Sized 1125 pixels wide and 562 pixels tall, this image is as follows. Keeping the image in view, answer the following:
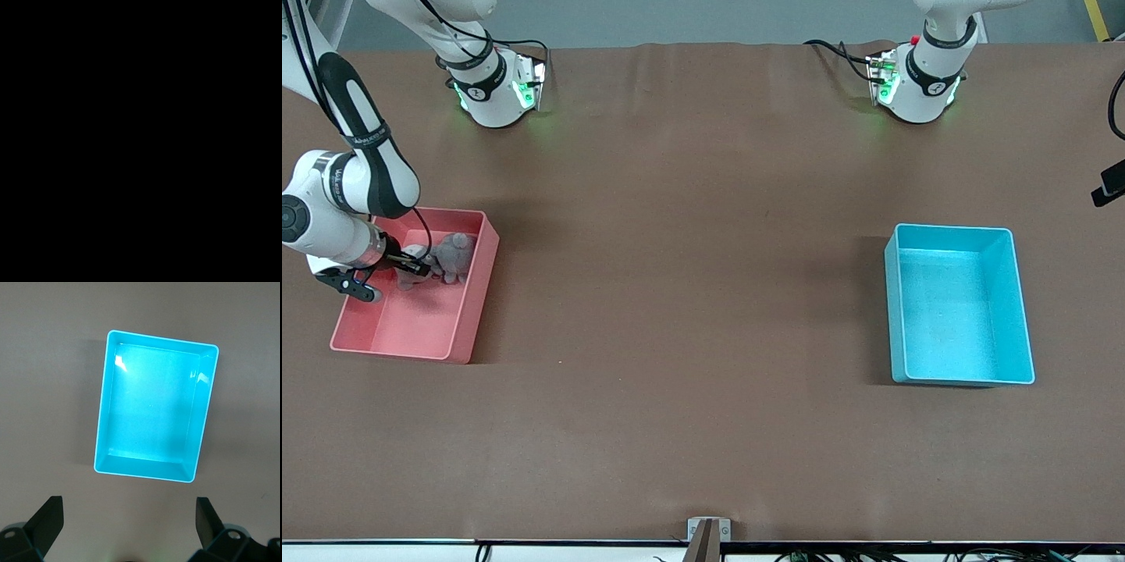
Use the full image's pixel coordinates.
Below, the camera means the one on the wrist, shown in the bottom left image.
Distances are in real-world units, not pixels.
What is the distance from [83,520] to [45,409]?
13.48 inches

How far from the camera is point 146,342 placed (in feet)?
1.76

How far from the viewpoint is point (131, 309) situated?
561 millimetres

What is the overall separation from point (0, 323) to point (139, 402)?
394 mm

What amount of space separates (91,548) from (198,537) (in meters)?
0.33

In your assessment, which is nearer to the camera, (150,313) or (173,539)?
(150,313)

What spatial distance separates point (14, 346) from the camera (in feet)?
1.87

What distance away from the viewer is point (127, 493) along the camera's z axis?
0.65 m

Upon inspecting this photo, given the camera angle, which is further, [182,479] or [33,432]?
[33,432]

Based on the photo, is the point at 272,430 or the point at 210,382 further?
the point at 272,430

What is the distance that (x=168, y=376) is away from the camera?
59.4 cm

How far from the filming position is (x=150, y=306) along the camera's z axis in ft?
1.84

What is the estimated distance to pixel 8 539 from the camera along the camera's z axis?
10.4 centimetres

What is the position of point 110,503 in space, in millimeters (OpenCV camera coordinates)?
(-88, 239, 658)

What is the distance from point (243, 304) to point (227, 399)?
0.24m

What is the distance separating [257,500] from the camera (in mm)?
666

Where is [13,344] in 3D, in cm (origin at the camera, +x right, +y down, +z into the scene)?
(-31.8, -19.5, 56.9)
